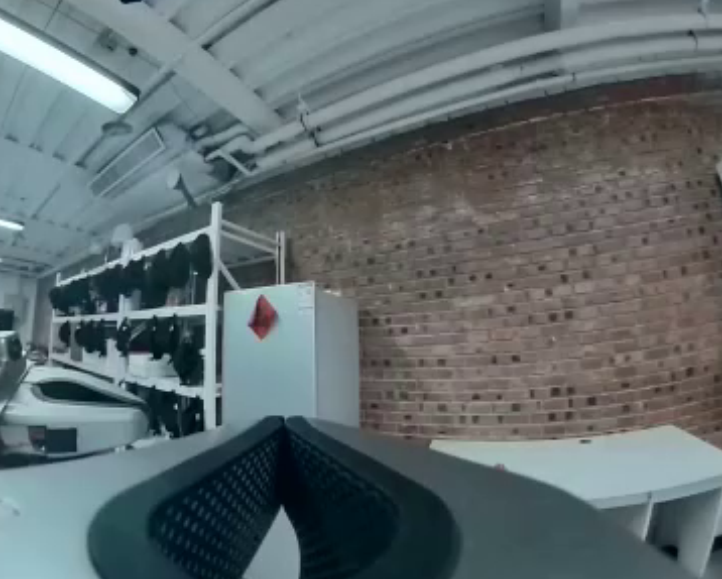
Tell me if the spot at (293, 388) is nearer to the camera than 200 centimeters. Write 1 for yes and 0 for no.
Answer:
1
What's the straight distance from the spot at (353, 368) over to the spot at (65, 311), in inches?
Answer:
around 121.1 inches
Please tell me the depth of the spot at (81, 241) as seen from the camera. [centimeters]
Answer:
around 353.2 centimeters
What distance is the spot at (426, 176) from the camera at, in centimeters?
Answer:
around 173.5 centimeters
